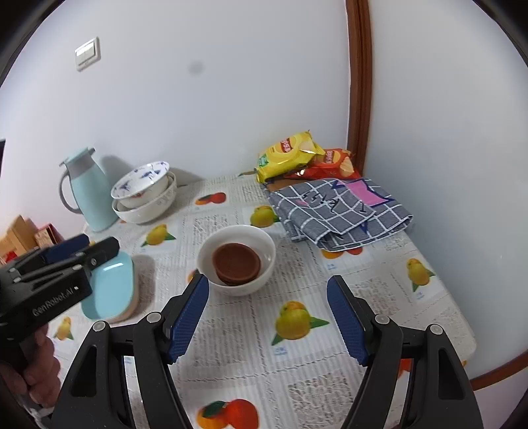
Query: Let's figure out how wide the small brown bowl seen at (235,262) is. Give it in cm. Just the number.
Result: 7.0
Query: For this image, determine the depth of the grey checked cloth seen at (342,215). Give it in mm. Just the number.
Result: 389
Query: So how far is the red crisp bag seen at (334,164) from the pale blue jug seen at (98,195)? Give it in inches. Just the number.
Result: 25.6
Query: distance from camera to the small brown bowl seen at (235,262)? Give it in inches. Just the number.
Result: 11.9
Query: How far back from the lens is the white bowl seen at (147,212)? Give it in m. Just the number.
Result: 0.415
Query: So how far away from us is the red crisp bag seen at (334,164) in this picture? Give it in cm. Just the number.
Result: 48.8
